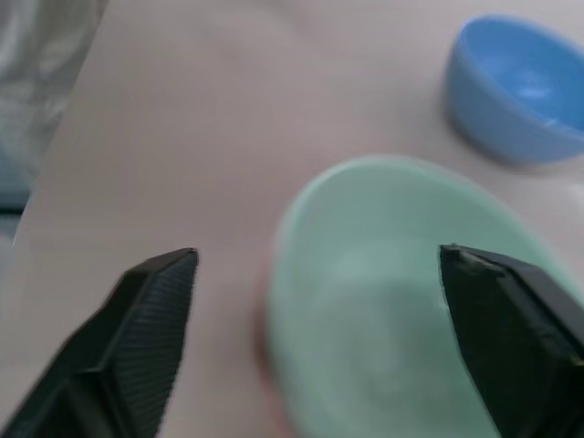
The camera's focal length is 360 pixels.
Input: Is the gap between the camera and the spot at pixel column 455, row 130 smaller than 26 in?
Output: yes
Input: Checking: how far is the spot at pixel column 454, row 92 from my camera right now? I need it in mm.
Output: 243
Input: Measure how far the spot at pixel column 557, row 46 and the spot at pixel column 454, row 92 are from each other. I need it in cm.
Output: 11.3
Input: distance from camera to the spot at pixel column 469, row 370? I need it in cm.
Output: 8.3
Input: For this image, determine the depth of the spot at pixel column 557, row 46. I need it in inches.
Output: 10.9
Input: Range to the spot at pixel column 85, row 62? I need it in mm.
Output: 230
